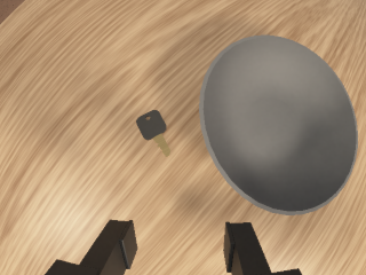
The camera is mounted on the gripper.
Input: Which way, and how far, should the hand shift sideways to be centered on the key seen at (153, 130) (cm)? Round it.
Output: The left/right displacement of the key seen at (153, 130) relative to the tool tip is 3 centimeters to the left.
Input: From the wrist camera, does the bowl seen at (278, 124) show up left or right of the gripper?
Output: To center on the bowl seen at (278, 124), the arm must translate right.
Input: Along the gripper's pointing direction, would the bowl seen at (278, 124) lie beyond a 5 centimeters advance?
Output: Yes.
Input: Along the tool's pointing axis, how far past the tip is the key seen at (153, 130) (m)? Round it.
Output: For the fingertips to be even with the key seen at (153, 130), the arm must advance 0.08 meters.
